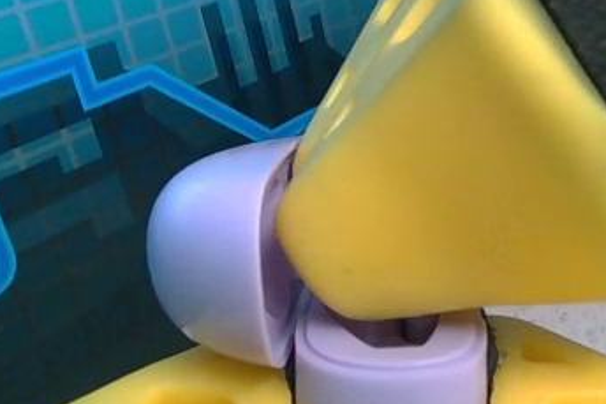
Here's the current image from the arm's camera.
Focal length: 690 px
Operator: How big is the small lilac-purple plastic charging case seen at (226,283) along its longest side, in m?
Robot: 0.021m
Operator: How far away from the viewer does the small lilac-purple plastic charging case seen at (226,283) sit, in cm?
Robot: 6.4cm
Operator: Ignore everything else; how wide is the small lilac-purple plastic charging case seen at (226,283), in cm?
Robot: 1.4cm
